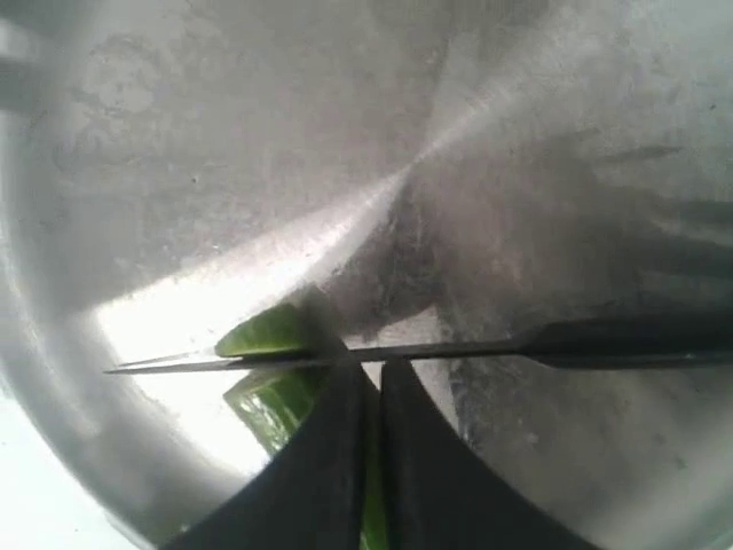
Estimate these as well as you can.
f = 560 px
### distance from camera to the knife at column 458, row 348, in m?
approx. 0.163 m

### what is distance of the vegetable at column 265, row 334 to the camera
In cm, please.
approx. 13.9 cm

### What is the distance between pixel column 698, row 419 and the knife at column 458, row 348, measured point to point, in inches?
approx. 2.7 in

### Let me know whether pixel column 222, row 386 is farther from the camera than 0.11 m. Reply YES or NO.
YES

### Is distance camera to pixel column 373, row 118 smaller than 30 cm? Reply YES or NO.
YES

